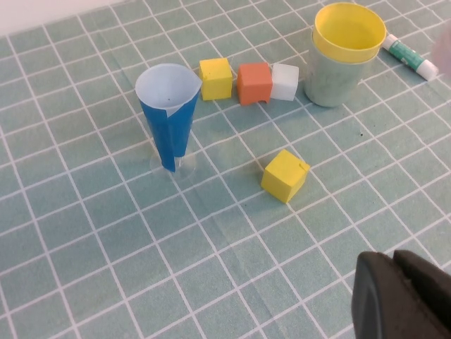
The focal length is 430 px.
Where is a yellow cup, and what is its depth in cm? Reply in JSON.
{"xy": [349, 32], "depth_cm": 50.7}
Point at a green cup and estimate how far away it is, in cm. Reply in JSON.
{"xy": [331, 81], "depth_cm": 49.7}
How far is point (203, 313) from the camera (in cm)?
40.1
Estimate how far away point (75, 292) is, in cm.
40.6
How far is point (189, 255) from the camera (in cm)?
43.1
